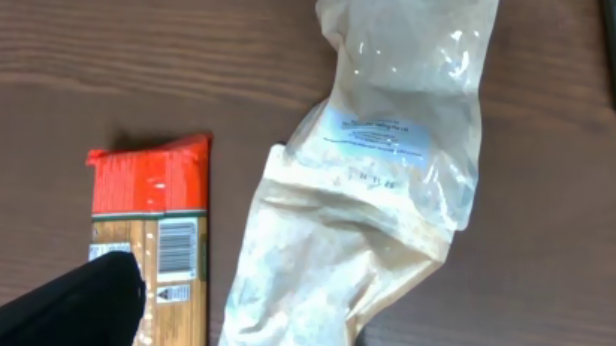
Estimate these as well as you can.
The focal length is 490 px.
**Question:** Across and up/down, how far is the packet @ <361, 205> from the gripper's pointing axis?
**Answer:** left by 6 mm, then down by 150 mm

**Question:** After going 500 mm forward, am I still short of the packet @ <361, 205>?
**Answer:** no

